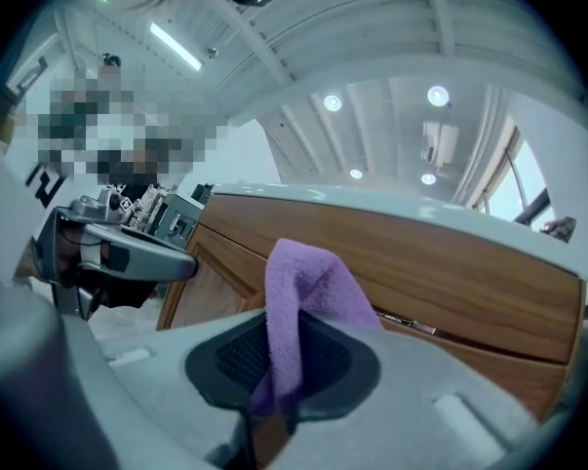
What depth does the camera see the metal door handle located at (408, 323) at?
Looks like 75 mm.
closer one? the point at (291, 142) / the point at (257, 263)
The point at (257, 263).
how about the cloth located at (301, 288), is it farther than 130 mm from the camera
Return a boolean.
False
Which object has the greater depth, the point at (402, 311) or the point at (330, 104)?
I think the point at (330, 104).
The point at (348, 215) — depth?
Maybe 127 mm.
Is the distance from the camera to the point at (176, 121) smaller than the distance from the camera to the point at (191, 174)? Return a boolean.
False
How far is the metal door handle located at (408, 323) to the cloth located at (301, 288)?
My estimate is 76 mm.
